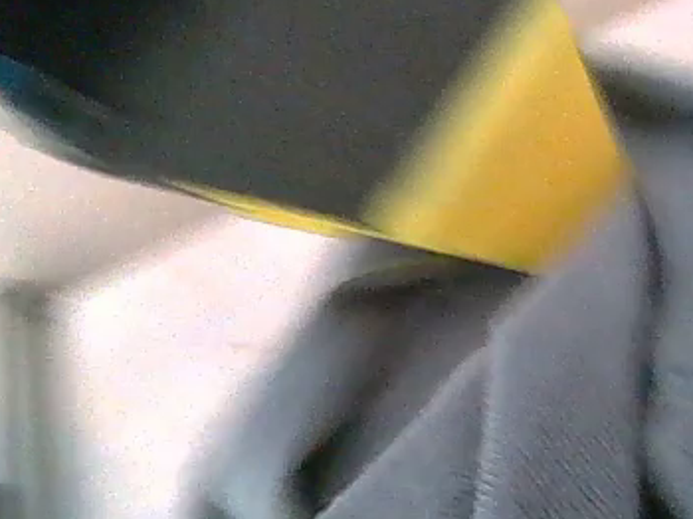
**Question:** In this picture, how far from the camera is pixel 191,448? Roughly is fine. Reply in plain English.
**Answer:** Somewhere near 457 mm.

**Question:** Find the distance between pixel 583,163 and the camera. Roughly is fine. Reply in plain English.
**Answer:** Depth: 94 mm.

**Question:** What distance is pixel 36,179 from the camera at? Roughly is fine. Reply in plain English.
**Answer:** About 617 mm from the camera.

